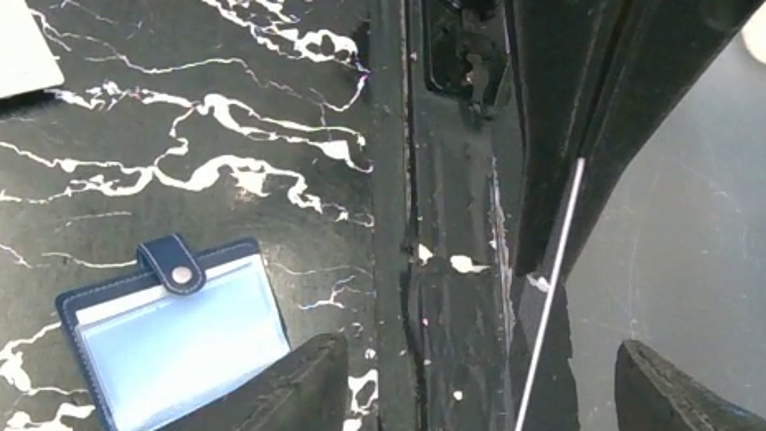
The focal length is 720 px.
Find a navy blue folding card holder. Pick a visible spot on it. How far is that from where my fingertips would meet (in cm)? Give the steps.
Where the fingertips would meet: at (475, 353), depth ~ 14.9 cm
Navy blue folding card holder: at (177, 334), depth ~ 36.5 cm
Forward = object depth - fingertip depth = 36.5 - 14.9 = 21.6 cm
Right of the fingertips ~ -15.6 cm
Down from the fingertips ~ 1.6 cm
Distance = sqrt(forward**2 + right**2 + down**2) = sqrt(21.6**2 + (-15.6)**2 + 1.6**2) = 26.7 cm
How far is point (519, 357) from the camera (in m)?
0.50
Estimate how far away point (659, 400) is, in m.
0.11
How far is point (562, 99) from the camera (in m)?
0.12
